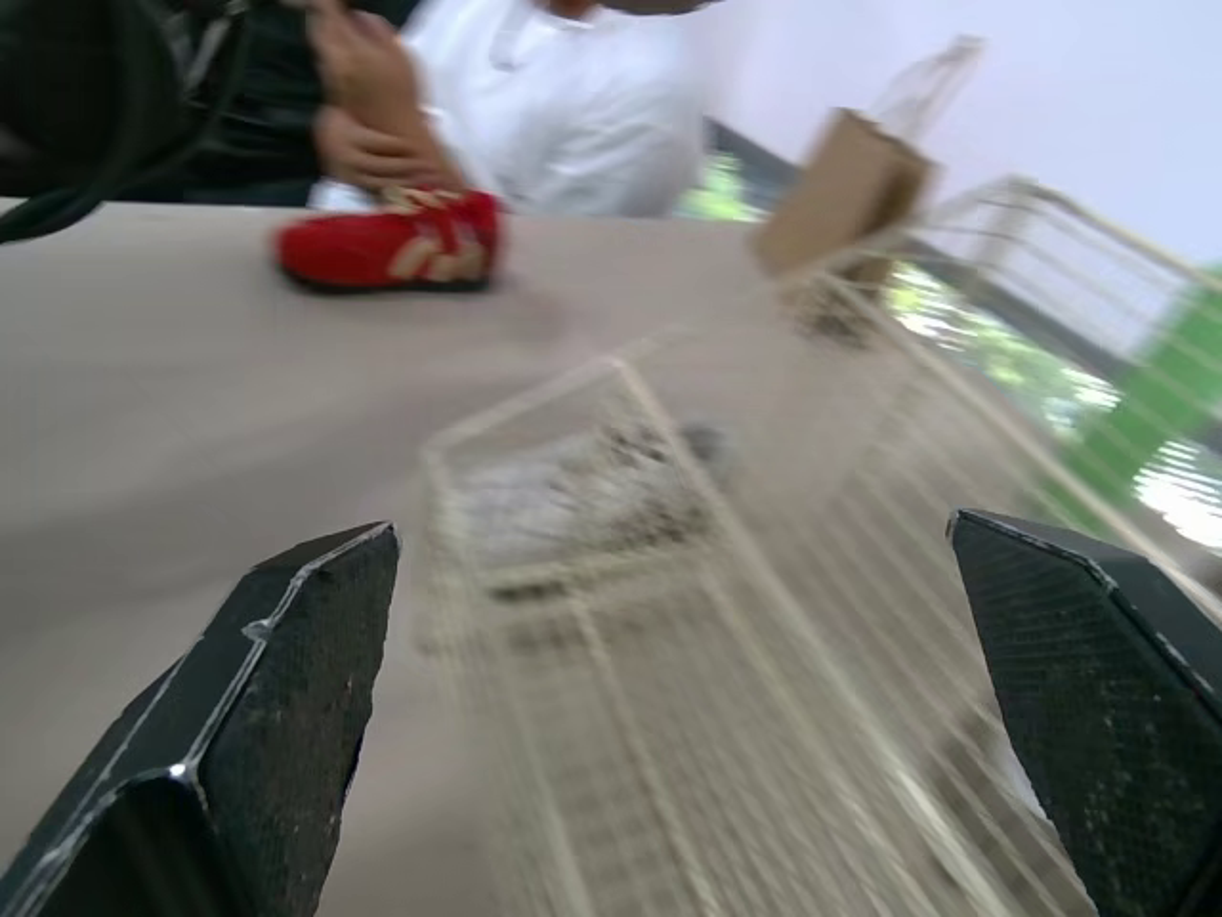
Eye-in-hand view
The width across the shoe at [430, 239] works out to 66 millimetres.
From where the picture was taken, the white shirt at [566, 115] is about 800 millimetres away.
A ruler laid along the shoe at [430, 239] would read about 148 millimetres.
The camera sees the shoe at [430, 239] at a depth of 501 millimetres.
